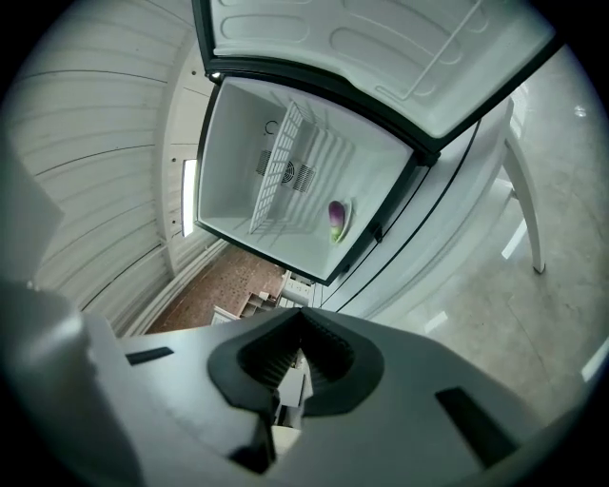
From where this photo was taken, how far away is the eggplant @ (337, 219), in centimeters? roughly 41.0 centimeters
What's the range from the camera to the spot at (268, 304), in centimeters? roughly 299.0 centimeters
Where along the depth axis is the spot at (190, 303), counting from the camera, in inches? roughly 90.6 inches
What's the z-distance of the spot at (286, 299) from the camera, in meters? roughly 2.952 meters
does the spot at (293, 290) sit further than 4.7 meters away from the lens no
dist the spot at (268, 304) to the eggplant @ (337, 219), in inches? roughly 122.3 inches
